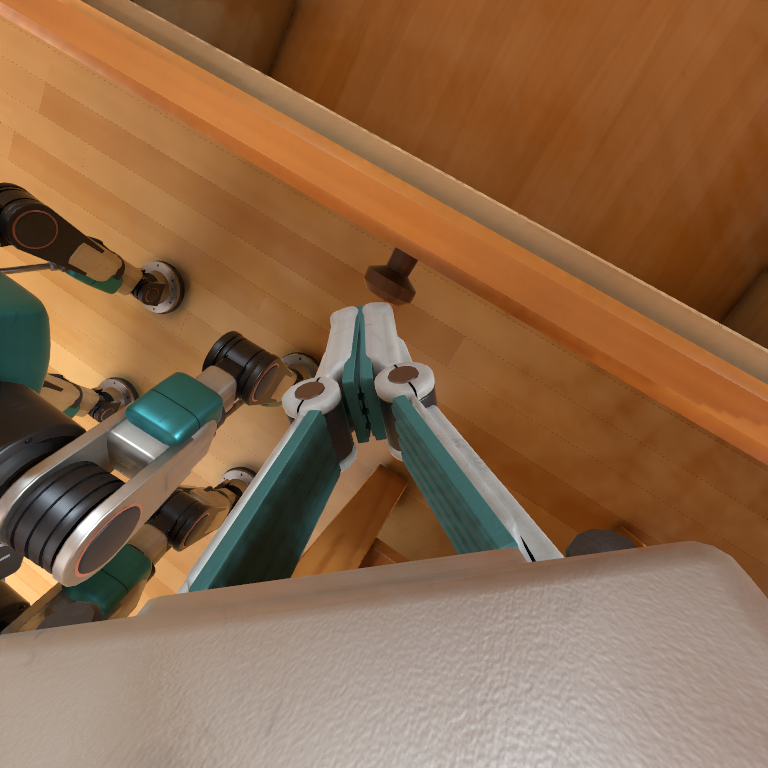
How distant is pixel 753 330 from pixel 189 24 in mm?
368

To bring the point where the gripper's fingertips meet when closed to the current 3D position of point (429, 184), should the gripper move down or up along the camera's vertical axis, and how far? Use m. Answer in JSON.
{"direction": "up", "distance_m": 0.058}

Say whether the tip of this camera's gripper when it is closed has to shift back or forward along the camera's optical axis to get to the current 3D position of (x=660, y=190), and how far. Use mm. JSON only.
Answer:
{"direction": "forward", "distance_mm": 110}

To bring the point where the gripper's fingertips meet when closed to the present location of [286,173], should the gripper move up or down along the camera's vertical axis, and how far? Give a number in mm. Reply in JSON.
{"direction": "up", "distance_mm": 58}

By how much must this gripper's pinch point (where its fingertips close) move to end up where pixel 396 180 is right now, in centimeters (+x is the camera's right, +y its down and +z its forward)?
(1.1, -5.2, -2.8)

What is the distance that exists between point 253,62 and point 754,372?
14.11 inches

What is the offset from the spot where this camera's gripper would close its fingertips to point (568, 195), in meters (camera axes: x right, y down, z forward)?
(0.130, -0.112, 0.125)

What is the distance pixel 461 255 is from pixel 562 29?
0.25 metres

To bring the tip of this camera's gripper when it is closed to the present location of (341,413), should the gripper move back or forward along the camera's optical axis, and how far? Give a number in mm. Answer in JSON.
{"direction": "back", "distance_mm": 45}

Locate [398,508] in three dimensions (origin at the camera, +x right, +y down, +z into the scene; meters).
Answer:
(0.026, 0.220, 0.786)

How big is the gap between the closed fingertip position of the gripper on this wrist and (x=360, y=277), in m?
0.58

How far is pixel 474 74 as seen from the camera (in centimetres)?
30.0

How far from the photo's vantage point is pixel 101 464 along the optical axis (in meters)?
0.40

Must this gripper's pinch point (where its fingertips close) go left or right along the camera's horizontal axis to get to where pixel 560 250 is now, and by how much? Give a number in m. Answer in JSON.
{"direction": "right", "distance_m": 0.067}

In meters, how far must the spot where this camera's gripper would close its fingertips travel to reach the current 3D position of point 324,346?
0.61

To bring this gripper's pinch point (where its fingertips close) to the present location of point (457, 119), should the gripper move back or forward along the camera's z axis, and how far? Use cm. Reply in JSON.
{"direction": "forward", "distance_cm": 13.6}

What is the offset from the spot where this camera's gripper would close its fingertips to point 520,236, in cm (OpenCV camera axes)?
(5.4, -3.7, -1.8)

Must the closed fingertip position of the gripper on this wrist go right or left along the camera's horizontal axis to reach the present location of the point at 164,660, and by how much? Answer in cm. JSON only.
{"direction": "left", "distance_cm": 1.7}

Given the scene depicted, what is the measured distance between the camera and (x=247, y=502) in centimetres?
9.4

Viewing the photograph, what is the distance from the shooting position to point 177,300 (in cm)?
82.1
